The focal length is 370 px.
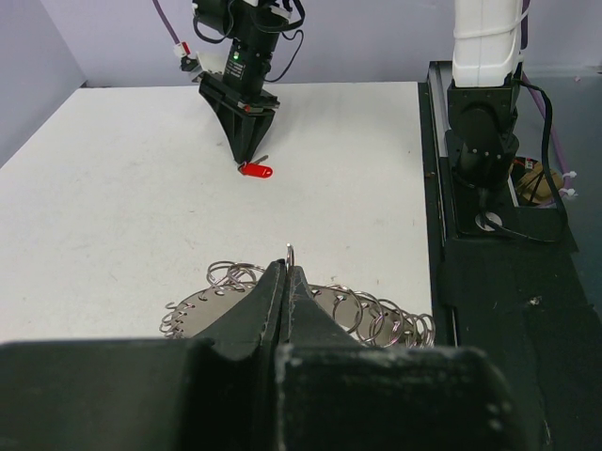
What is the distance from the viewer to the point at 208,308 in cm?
41.0

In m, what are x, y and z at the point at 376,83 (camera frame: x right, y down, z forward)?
(0.140, -0.264, 0.664)

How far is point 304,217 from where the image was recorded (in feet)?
1.579

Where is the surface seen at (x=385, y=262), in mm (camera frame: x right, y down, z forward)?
(99, 38, 424)

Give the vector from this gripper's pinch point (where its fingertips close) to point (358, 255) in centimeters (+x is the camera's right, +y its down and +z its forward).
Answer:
(7.5, 1.3, 28.5)

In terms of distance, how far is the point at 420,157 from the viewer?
0.529 meters

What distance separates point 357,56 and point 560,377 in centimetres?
59.6

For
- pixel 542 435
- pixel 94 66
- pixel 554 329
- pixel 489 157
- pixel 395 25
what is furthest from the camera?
pixel 94 66

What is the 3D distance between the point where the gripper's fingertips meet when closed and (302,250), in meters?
0.299

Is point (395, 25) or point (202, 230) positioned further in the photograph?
point (395, 25)

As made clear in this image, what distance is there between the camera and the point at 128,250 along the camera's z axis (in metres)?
0.478

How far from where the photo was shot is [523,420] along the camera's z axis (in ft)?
1.017

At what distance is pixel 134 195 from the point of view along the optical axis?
21.44 inches

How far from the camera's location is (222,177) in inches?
21.59

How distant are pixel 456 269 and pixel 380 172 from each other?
0.176m

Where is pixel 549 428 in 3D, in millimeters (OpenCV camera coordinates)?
(208, 166, 304)

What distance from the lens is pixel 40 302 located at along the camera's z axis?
441mm

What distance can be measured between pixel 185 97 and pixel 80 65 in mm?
292

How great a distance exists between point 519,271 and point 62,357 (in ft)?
1.474

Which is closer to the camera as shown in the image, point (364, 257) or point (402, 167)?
point (364, 257)

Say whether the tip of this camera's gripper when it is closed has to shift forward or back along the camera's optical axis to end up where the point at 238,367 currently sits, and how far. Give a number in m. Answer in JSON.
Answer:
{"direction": "back", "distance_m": 0.106}

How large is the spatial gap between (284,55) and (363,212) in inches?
16.08

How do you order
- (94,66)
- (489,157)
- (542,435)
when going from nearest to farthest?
(542,435) → (489,157) → (94,66)

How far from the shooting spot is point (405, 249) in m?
0.433

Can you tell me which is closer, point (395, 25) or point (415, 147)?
point (415, 147)

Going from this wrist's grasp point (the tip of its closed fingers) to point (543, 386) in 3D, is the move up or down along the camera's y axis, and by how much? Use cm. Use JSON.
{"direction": "down", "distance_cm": 12.2}

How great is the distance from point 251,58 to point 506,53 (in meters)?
0.293
